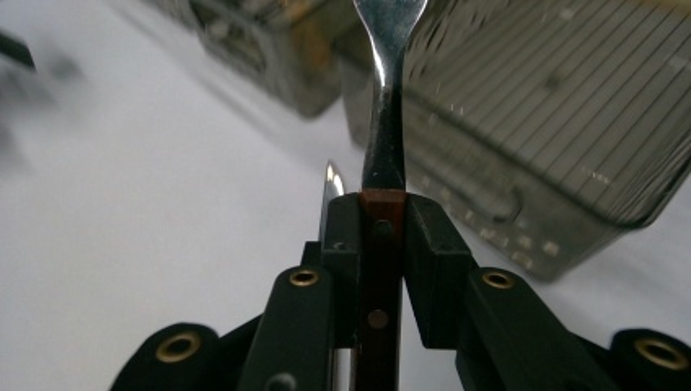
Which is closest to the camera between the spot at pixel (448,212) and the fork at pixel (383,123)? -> The fork at pixel (383,123), by the look of it.
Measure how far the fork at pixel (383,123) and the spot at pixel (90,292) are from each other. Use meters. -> Looks like 0.224 m.
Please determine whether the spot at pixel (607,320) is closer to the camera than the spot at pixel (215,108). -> yes
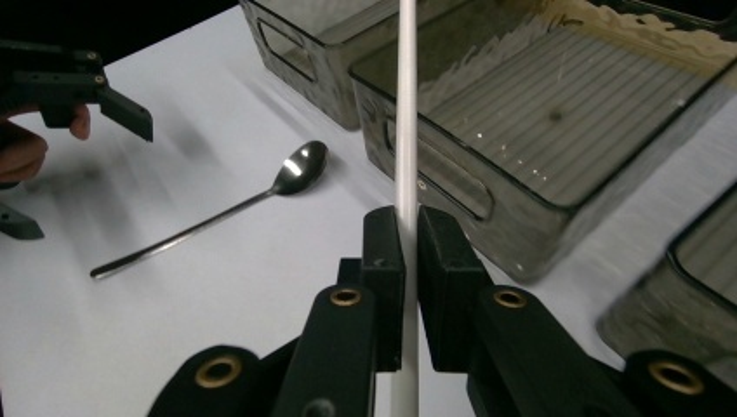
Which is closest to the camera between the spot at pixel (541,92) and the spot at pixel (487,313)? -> The spot at pixel (487,313), by the look of it.
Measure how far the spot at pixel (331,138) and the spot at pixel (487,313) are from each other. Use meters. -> Looks like 0.261 m.
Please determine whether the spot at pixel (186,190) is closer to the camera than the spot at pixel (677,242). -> no
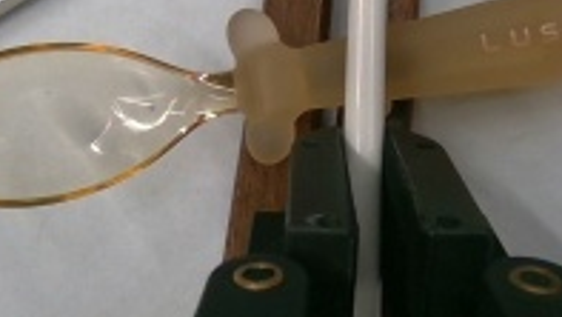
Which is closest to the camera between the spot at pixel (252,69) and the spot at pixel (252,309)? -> The spot at pixel (252,309), by the look of it.
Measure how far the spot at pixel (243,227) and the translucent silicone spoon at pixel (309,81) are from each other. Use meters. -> Looks like 0.028 m.
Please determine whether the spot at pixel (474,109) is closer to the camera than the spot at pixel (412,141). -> no
